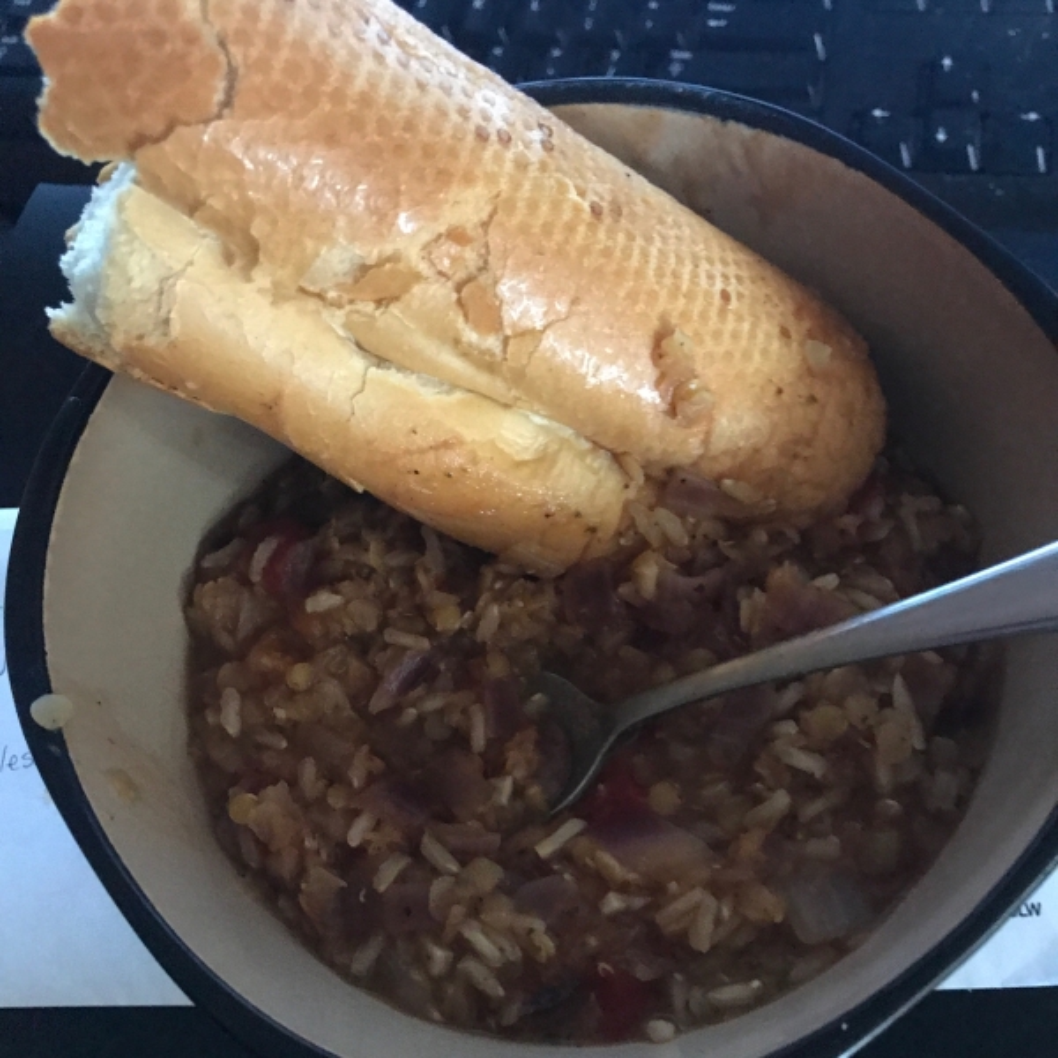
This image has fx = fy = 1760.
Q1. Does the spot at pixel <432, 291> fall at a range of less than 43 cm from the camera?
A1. Yes

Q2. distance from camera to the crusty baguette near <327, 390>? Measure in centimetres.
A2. 27.9 cm

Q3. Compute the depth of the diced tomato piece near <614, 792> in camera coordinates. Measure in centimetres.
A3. 30.1 cm

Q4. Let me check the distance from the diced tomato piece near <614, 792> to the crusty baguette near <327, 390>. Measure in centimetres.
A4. 8.5 cm

